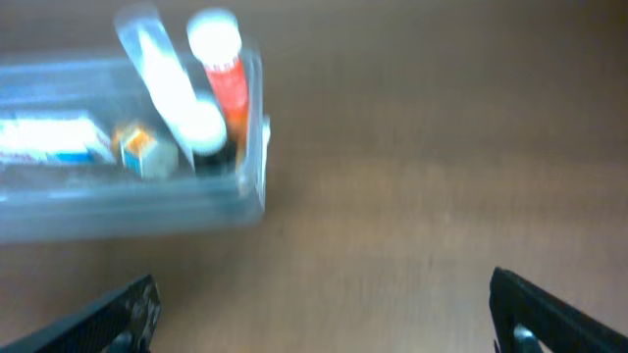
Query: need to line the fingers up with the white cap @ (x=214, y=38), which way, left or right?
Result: left
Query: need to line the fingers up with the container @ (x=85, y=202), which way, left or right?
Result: left
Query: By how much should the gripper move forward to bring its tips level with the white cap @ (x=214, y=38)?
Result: 16 cm
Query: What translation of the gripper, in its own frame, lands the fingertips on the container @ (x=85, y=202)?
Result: left 16 cm, down 4 cm, forward 12 cm
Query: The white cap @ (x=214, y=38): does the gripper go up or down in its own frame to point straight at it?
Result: up
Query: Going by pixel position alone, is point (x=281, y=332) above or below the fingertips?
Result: below
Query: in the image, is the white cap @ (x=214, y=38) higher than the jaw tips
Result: yes
